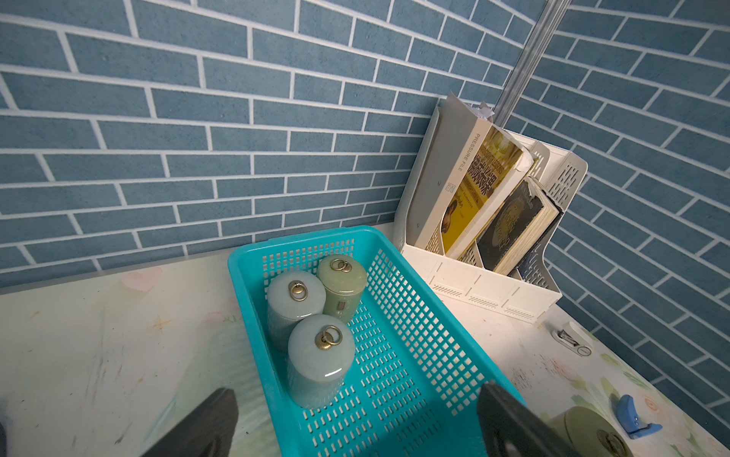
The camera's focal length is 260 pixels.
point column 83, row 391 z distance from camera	29.8 centimeters
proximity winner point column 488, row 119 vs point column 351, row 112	Point column 488, row 119
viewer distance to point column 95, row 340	33.8 centimeters
